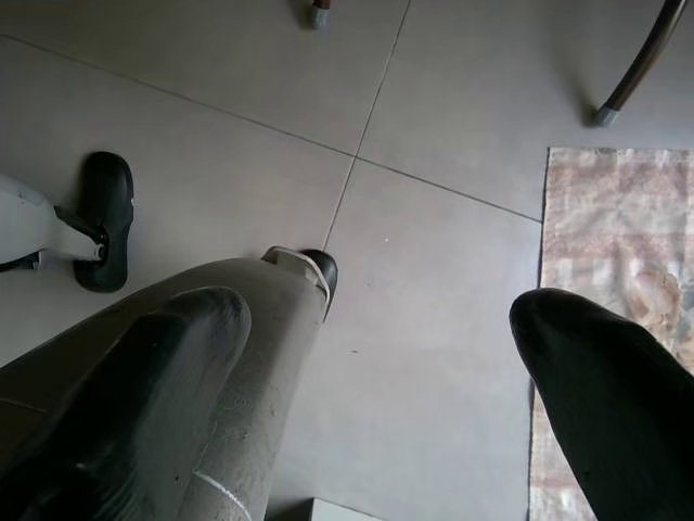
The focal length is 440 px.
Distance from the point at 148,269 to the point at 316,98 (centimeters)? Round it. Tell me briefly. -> Best guess: 34 centimeters.
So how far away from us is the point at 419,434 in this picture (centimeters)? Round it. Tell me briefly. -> 65 centimeters or so.
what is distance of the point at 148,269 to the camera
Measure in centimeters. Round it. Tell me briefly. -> Somewhere near 62 centimeters.
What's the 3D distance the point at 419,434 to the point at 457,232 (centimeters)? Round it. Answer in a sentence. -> My estimate is 30 centimeters.
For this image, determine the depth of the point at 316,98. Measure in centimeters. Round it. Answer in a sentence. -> I'd estimate 61 centimeters.
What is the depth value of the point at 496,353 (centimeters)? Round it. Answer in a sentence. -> I'd estimate 64 centimeters.
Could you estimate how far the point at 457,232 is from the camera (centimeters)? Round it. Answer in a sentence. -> The point at 457,232 sits about 63 centimeters away.
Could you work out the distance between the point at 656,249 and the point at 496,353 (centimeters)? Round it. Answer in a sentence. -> It comes to 27 centimeters.
